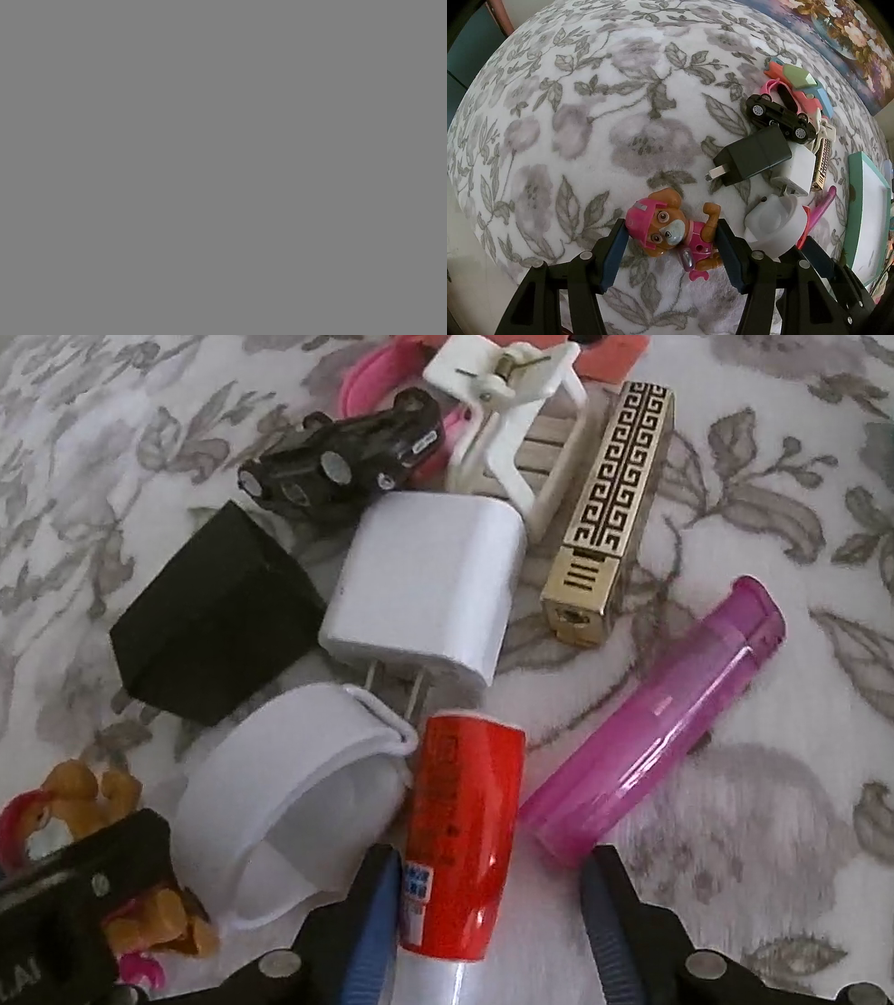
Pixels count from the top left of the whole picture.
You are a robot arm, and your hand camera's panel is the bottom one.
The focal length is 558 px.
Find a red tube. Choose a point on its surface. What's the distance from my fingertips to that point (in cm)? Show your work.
Where the fingertips would meet: at (489, 865), depth ≈ 12.9 cm
Red tube: at (458, 845), depth ≈ 10.8 cm
Ahead = object depth - fingertip depth = 10.8 - 12.9 = -2.1 cm
Right of the fingertips ≈ -0.6 cm
Down from the fingertips ≈ -1.0 cm
Total distance = √(ahead² + right² + down²) = √((-2.1)² + (-0.6)² + (-1.0)²) = 2.4 cm
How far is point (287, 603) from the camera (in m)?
0.130
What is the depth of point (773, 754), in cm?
12.3
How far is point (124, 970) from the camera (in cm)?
11.5
